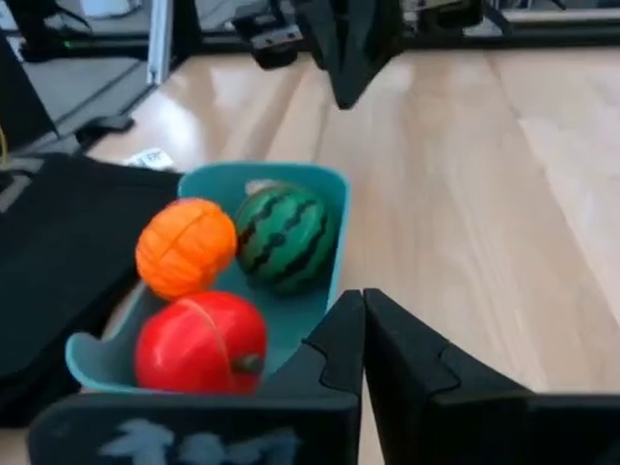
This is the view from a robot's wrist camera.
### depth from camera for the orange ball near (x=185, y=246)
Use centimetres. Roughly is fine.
Depth: 20 cm.

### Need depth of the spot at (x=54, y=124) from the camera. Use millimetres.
Roughly 2356 mm from the viewpoint.

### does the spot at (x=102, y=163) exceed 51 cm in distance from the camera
No

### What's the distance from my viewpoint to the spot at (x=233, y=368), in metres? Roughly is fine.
Maybe 0.18 m.

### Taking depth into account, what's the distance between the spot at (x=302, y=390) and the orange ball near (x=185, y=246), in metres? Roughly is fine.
roughly 0.15 m

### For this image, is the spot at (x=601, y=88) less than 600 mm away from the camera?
Yes

